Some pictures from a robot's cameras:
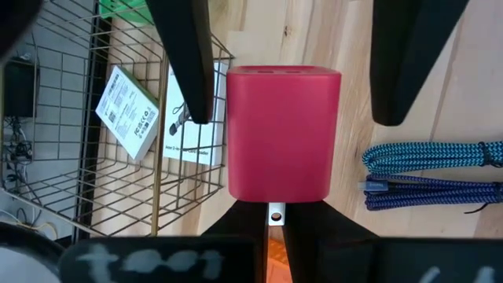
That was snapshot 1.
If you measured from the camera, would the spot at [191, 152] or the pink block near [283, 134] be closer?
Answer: the pink block near [283, 134]
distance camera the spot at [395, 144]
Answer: ~0.215 metres
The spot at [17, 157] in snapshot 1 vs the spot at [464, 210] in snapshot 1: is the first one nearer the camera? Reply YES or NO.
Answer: NO
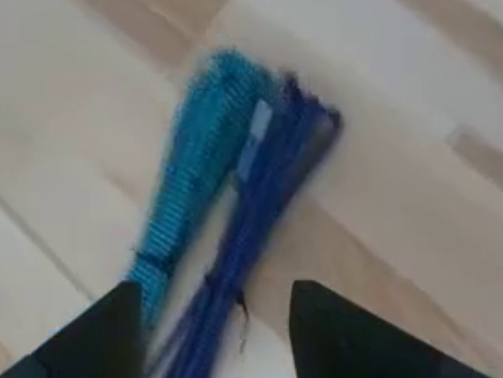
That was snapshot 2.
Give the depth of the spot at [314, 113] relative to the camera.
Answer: ~0.220 metres
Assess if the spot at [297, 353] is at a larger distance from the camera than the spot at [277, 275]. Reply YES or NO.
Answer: NO
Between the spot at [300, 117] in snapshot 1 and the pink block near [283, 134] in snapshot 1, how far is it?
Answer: ~0.007 metres
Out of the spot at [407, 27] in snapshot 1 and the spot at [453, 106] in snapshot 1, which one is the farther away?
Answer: the spot at [453, 106] in snapshot 1
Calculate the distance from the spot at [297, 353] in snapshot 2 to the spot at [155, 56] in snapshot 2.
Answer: ~0.176 metres
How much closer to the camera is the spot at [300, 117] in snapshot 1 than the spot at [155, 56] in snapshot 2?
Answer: 0.179 metres
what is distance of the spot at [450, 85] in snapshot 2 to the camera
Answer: ~0.225 metres
